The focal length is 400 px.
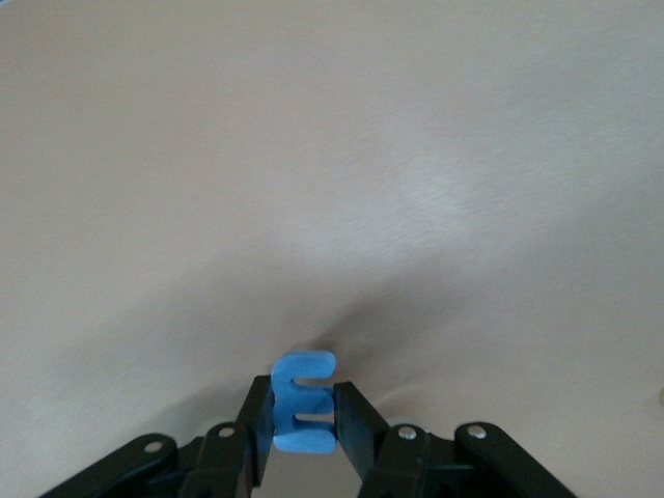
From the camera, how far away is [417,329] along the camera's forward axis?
173mm

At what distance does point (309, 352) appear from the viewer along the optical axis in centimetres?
14.4

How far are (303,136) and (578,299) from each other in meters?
0.139

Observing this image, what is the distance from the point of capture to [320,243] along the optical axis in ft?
0.581

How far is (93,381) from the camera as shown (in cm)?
17.9

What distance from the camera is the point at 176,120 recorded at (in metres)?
0.183

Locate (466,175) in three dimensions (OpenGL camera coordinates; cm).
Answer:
(5.8, 3.3, -17.6)

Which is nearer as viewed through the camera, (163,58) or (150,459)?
(150,459)

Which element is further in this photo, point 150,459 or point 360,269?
point 360,269

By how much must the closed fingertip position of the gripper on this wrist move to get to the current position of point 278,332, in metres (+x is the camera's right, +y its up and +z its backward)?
(-0.014, 0.024, -0.012)

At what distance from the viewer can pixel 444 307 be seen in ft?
0.569

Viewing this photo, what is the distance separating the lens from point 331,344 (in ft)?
0.574

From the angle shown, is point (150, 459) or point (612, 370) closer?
point (150, 459)

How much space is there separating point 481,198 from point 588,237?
0.049 meters

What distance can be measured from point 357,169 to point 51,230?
14.3 centimetres

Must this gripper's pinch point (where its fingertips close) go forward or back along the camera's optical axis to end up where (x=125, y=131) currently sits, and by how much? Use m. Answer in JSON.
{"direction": "forward", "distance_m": 0.020}

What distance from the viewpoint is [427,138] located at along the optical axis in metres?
0.177

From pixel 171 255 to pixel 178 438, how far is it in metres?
0.081

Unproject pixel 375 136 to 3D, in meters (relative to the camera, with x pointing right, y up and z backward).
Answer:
(0.018, 0.051, -0.178)

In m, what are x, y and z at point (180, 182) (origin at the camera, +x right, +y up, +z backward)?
(-0.070, 0.031, -0.181)

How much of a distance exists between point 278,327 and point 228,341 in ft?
0.076

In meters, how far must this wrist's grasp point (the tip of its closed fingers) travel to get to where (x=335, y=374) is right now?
0.017

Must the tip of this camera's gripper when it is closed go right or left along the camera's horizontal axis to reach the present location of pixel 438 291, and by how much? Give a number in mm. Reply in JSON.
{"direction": "right", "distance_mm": 56}

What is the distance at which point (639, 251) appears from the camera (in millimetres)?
171

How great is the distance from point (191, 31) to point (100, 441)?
0.626 ft
